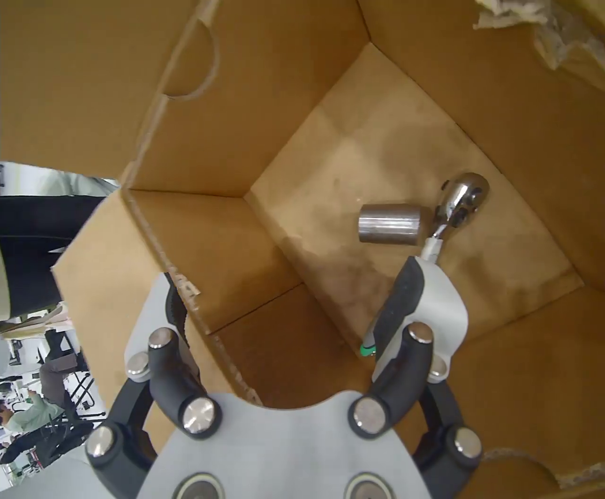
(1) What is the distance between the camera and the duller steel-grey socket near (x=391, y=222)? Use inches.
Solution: approximately 8.2 inches
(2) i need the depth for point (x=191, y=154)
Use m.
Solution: approximately 0.201 metres
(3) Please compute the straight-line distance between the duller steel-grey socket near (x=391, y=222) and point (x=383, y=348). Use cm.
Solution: approximately 15.0 centimetres
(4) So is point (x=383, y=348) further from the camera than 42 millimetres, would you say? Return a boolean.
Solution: true
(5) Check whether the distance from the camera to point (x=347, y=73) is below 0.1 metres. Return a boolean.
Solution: false
